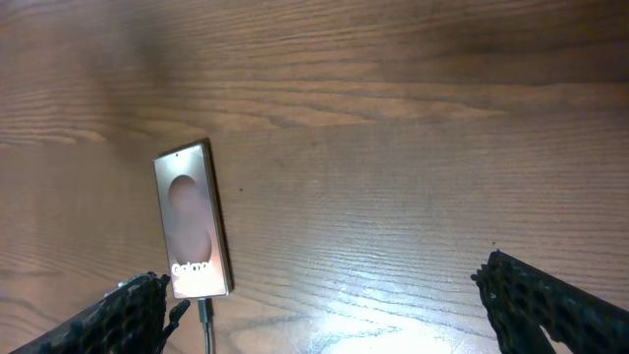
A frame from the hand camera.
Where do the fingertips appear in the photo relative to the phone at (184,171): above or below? below
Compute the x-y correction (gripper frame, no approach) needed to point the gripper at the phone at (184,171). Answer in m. 0.141 m to the left / 0.069 m down
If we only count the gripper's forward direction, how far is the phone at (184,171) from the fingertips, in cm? 24.6 cm
